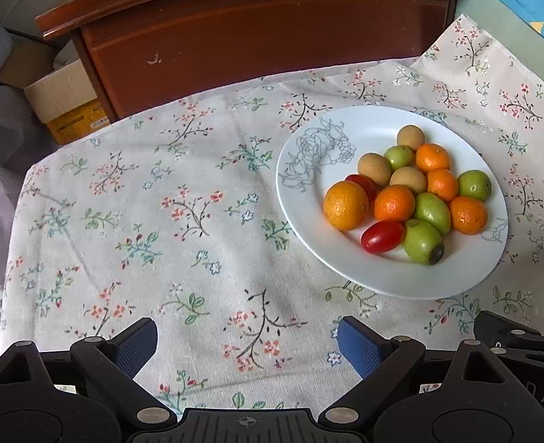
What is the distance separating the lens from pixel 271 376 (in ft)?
0.594

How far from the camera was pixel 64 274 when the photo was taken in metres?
0.233

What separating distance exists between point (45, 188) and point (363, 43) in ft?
1.338

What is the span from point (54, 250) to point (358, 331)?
0.878 feet

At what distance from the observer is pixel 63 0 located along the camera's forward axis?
0.711 ft

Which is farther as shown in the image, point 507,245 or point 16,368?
point 507,245

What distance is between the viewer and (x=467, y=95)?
1.115ft

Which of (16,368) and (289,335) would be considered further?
(289,335)

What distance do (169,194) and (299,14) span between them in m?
0.234

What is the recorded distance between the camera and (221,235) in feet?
0.801

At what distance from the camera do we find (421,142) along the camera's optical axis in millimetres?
264

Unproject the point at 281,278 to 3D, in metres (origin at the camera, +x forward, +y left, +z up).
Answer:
(0.224, -0.007, -0.040)

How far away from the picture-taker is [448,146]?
0.919 feet

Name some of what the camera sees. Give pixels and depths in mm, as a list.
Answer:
- dark wooden cabinet (256, 32): 300 mm
- cardboard box (64, 99): 385 mm
- floral tablecloth (170, 222): 258 mm
- white plate (306, 222): 232 mm

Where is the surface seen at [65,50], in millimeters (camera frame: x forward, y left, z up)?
(471, 395, 348)

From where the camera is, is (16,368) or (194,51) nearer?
(16,368)

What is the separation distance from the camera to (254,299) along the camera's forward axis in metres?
0.213

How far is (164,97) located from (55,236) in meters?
0.191
